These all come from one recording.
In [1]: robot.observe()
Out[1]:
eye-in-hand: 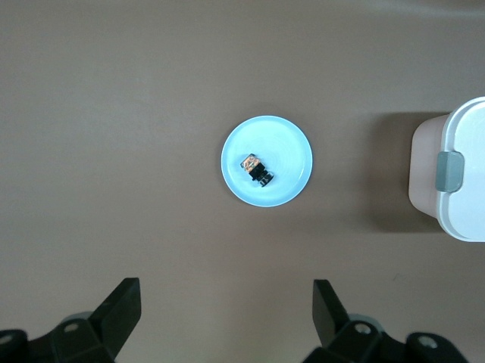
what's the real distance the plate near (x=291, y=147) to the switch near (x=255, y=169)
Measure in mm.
92
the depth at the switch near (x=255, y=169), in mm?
586
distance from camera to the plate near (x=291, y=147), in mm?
607
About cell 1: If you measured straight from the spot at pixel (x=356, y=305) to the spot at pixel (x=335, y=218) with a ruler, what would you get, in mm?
208
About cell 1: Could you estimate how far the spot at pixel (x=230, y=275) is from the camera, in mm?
646
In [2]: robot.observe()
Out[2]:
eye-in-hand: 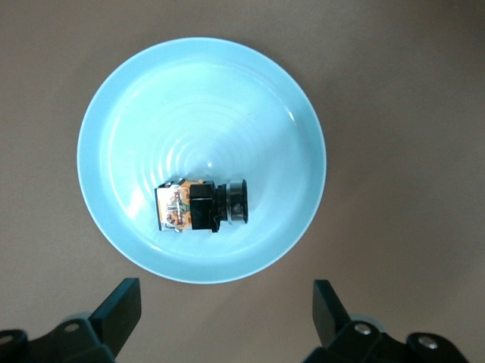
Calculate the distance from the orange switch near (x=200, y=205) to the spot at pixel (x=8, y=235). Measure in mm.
171
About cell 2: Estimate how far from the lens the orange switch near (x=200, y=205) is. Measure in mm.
212
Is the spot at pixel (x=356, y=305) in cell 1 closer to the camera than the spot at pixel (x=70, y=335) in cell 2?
No.
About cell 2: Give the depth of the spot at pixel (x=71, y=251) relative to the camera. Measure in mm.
248
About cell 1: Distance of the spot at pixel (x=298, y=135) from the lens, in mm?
599
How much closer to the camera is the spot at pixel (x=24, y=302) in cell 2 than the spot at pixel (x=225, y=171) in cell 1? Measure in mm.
350
